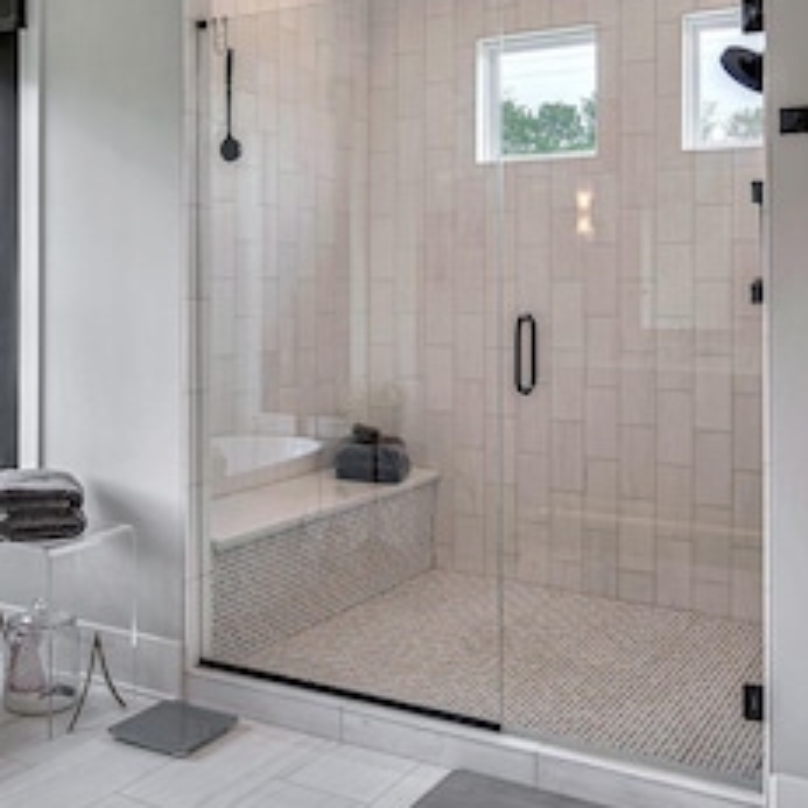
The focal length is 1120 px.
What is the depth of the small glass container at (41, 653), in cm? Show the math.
Endpoints: (41, 604), (41, 716)
Physical span ≈ 34.8 cm
Span in the image = 716 − 604 = 112 px
Depth = focal length × physical span / span in the image = 1120 × 34.8 / 112 = 348.0 cm
